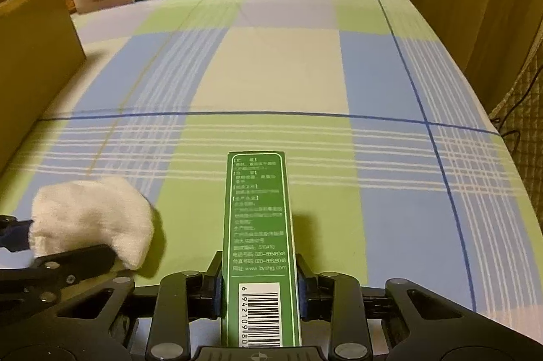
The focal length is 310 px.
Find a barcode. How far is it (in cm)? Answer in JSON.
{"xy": [261, 316], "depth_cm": 10.1}
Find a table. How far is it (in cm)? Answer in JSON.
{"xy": [280, 72], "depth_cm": 31.3}
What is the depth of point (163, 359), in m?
0.054
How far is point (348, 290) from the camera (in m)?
0.084
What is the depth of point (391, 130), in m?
0.256
